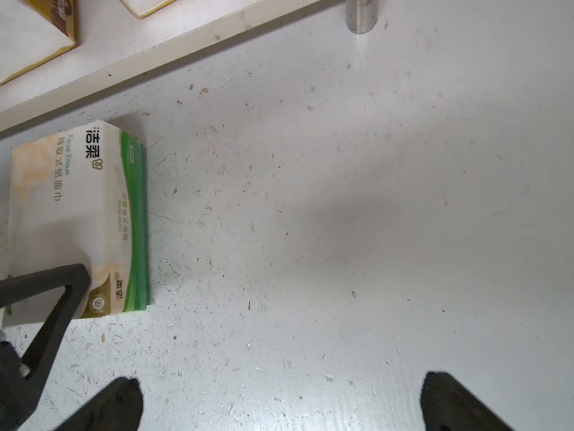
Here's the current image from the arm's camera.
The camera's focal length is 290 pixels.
Depth to pixel (51, 225), please. 210 millimeters
Estimate how far pixel (50, 317) lies from pixel (112, 11) in the physical scene. 206 millimeters
How far would I have to move to get from pixel (436, 411) to pixel (51, 225) in a straight line? 256 millimeters
distance from camera to pixel (483, 55)? 230 millimeters
What's the depth of pixel (436, 411) in this frame? 85 millimeters
Tell me if pixel (564, 229) is nearer to the camera than 100 millimeters. Reply YES or NO. NO
Estimate how far from the lens pixel (340, 352) is. 207 millimeters
Compare the depth of pixel (50, 317) and pixel (112, 11). Which is farther? pixel (112, 11)
